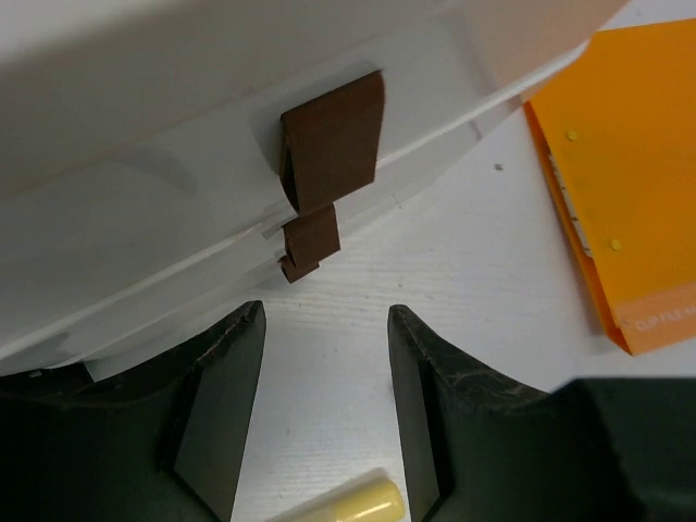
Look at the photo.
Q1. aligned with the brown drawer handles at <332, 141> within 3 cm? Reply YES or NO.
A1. NO

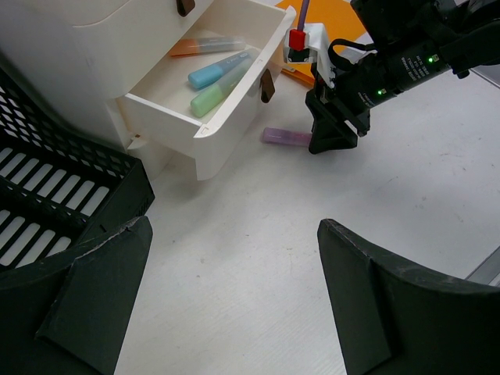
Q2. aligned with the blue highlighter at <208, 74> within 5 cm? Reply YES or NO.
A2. NO

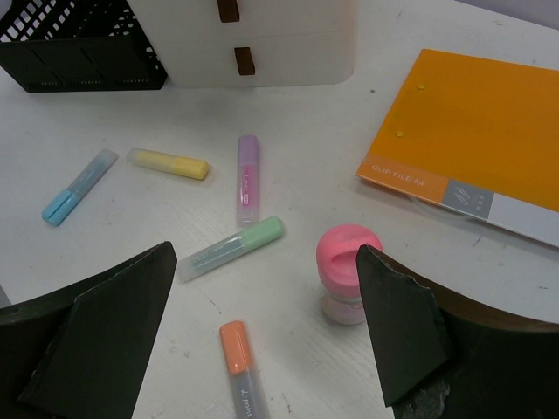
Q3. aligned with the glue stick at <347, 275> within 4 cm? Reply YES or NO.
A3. NO

